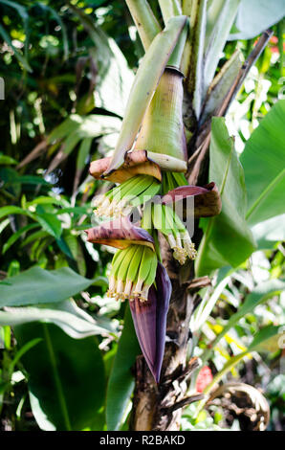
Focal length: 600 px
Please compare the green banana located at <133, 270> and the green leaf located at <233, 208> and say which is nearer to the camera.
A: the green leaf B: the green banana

B

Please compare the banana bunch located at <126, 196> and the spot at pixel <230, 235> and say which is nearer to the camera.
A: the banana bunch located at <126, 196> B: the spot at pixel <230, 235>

A

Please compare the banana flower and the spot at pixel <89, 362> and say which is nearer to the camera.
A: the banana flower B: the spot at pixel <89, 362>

A

